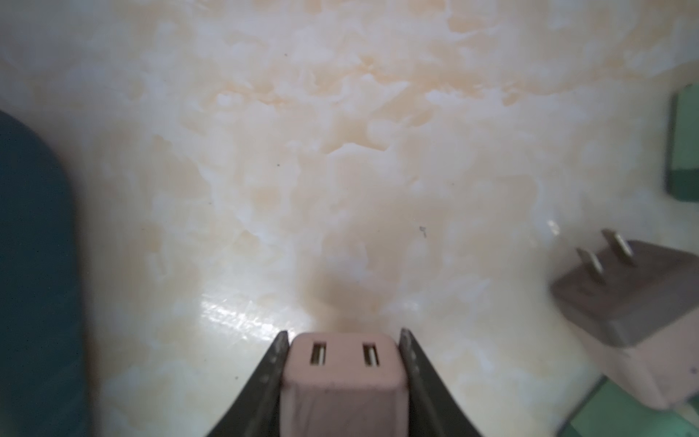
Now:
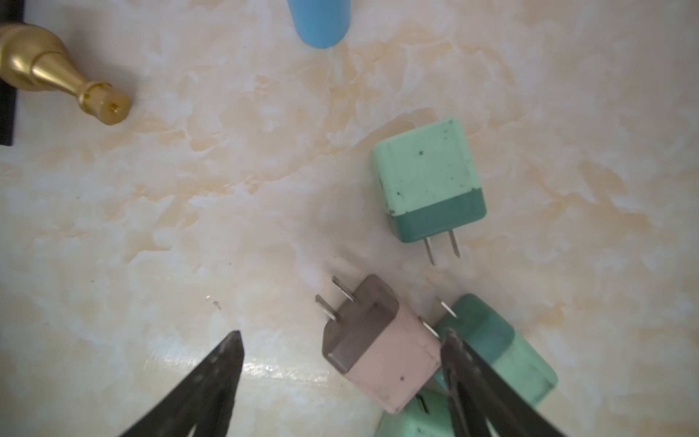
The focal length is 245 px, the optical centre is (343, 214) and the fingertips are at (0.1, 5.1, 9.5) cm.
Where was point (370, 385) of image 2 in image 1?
[652, 369]
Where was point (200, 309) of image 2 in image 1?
[400, 231]
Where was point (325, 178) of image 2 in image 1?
[603, 108]
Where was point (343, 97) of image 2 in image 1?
[662, 10]
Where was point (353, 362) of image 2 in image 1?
[641, 338]
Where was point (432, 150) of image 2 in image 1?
out of view
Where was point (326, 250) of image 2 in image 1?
[574, 197]
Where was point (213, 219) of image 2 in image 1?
[448, 124]
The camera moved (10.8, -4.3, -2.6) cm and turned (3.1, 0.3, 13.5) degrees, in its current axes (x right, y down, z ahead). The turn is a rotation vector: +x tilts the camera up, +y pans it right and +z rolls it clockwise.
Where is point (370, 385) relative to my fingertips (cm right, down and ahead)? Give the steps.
Match in image 1: (652, 369)
Lens distortion: small
Corrected for the turn = (652, 369) rotated by (-3.1, -0.3, -13.5) degrees = (687, 308)
Shift in x = 687 - 370 = 317 px
Pixels from centre = 687 - 343 = 344 px
Depth = (focal length · move right - pixels from centre · move ahead) / shift = (245 · 10.8 - 344 · (-2.6)) / 317 = (2646 - (-894.4)) / 317 = 3540.4 / 317 = 11.2 cm
Right of the camera ≈ 1.2 cm
Down from the camera ≈ 7.3 cm
Offset = (right, down, depth) - fingertips = (1.2, 7.3, 11.2) - (0.1, 5.1, 9.5) = (1.1, 2.2, 1.7) cm
Between the fingers? no
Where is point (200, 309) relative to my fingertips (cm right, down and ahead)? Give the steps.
Match in image 1: (400, 231)
Lens distortion: small
Corrected for the turn = (400, 231) rotated by (-3.1, -0.3, -13.5) degrees = (403, 231)
Shift in x = 403 - 200 = 203 px
Pixels from centre = 403 - 343 = 60 px
Depth = (focal length · move right - pixels from centre · move ahead) / shift = (245 · 10.8 - 60 · (-2.6)) / 203 = (2646 - (-156)) / 203 = 2802 / 203 = 13.8 cm
Right of the camera ≈ -8.1 cm
Down from the camera ≈ 5.0 cm
Offset = (right, down, depth) - fingertips = (-8.1, 5.0, 13.8) - (0.1, 5.1, 9.5) = (-8.2, -0.1, 4.3) cm
Between the fingers? no
